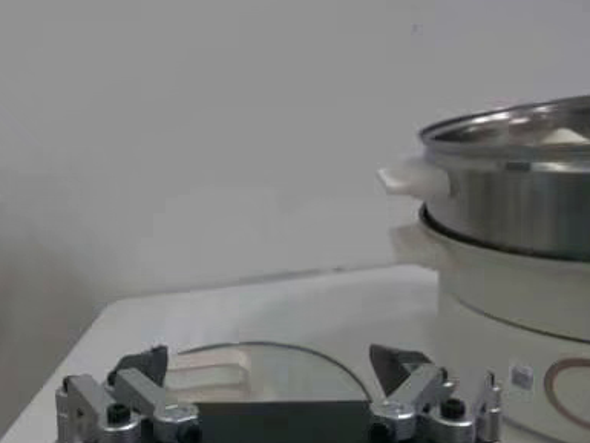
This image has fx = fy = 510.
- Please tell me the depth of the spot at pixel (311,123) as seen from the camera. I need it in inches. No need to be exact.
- About 28 in.
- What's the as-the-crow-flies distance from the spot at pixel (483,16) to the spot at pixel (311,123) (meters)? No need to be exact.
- About 0.26 m.
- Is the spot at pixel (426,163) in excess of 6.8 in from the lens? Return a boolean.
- True
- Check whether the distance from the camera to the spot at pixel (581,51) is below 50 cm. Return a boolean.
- False
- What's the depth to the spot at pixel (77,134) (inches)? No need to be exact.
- About 28 in.
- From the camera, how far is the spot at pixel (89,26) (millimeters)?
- About 671 mm.
